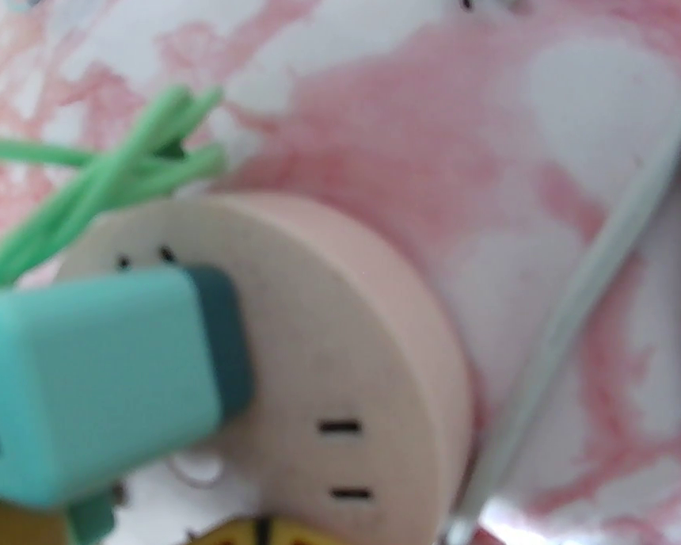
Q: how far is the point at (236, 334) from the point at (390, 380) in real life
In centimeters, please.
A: approx 2.4 centimeters
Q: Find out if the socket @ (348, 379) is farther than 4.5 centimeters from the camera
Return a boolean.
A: true
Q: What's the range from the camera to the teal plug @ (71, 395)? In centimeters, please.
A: 5.0 centimeters.
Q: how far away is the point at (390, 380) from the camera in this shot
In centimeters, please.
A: The point at (390, 380) sits about 7.3 centimeters away.
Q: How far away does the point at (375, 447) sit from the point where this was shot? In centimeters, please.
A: Depth: 7.5 centimeters.
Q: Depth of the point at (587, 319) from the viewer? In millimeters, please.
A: It's about 89 millimeters away.
